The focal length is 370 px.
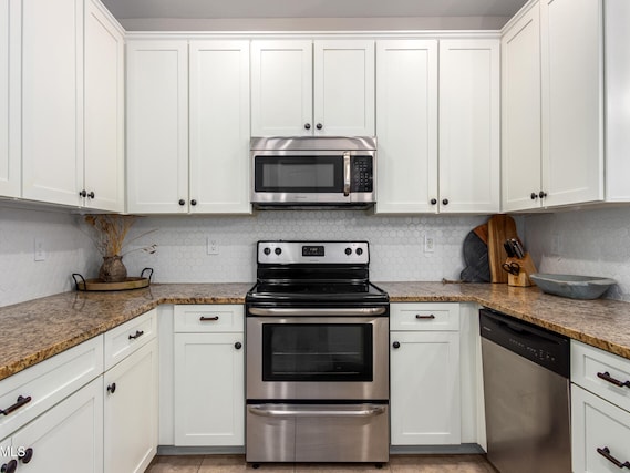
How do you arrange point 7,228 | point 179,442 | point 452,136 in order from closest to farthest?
point 7,228
point 179,442
point 452,136

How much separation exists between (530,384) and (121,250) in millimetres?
2512

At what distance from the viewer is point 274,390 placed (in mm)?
1939

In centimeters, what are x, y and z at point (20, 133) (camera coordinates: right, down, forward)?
(-109, -38, 131)

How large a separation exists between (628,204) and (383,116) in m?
1.29

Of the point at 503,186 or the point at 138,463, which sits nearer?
the point at 138,463

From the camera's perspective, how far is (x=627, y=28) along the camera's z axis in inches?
59.6

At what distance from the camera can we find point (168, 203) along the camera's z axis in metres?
2.25

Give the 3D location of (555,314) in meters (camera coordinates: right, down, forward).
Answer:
(0.99, 0.32, 1.55)

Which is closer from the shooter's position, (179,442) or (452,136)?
(179,442)

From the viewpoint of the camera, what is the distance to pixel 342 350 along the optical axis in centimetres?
197

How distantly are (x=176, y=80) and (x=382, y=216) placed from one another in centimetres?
160

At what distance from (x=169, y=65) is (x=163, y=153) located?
542mm

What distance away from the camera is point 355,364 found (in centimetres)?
197

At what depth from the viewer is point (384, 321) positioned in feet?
6.47

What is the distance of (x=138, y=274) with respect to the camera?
253 centimetres

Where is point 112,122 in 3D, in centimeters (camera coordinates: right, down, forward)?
(-117, -66, 206)

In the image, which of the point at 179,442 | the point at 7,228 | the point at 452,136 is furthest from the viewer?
the point at 452,136

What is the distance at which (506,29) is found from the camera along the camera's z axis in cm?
227

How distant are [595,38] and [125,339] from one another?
2.37 meters

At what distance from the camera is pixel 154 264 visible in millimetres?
2526

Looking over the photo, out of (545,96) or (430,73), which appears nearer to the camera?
(545,96)

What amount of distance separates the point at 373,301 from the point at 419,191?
80cm
